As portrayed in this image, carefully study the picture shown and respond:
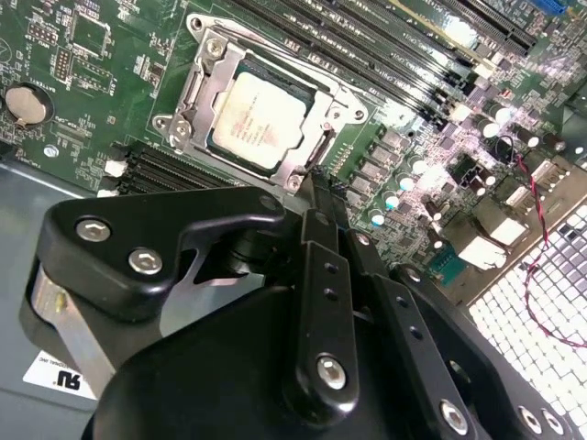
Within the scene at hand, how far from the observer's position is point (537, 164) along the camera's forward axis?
0.653 ft

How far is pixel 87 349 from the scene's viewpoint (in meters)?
0.067

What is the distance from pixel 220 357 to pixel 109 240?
32 mm

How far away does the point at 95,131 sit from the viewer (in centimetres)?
20.5

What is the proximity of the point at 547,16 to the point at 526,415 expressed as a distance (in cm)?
18.3

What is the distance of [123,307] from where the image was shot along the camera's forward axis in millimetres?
68

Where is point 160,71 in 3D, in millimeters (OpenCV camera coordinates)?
(-68, -76, 187)

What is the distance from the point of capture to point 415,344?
7.8 centimetres

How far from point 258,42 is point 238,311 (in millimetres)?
146

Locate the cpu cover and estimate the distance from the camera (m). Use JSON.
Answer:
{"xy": [197, 91], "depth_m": 0.187}

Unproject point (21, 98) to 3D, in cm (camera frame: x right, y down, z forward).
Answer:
(-14.2, -6.3, 18.9)

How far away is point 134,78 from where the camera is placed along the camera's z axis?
189mm

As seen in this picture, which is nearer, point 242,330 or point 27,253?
point 242,330

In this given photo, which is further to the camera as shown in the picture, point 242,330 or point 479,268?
point 479,268

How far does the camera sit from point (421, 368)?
72mm

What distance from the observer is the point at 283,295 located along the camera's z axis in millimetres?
86

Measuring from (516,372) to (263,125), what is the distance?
0.504 feet

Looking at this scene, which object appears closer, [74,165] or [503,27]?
[503,27]
